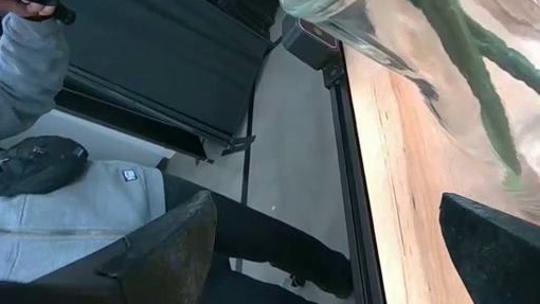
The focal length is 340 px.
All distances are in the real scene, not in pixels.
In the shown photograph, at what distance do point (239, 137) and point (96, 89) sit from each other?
95.8cm

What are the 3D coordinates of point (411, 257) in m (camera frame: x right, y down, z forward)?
(0.081, 0.061, 0.189)

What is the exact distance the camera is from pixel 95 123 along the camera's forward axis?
2533 millimetres

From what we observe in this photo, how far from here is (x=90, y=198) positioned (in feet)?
1.893

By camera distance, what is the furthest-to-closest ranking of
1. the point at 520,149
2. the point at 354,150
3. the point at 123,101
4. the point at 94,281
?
the point at 123,101 → the point at 354,150 → the point at 520,149 → the point at 94,281

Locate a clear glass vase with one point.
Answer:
(464, 72)

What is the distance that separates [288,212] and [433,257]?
154.2cm

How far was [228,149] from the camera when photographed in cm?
267.7

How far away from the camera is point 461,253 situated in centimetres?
9.0

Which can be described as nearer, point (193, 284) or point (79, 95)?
point (193, 284)

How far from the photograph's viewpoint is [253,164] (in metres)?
2.223

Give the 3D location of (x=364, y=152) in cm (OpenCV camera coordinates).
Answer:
(7.3, 0.0, 25.5)

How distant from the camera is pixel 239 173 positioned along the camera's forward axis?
232.0cm

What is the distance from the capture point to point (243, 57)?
2628 mm

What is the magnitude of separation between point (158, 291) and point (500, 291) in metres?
0.077

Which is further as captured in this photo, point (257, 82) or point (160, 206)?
point (257, 82)

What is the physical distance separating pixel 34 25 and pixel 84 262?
0.648 meters

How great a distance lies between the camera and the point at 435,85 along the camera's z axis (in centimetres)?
9.8
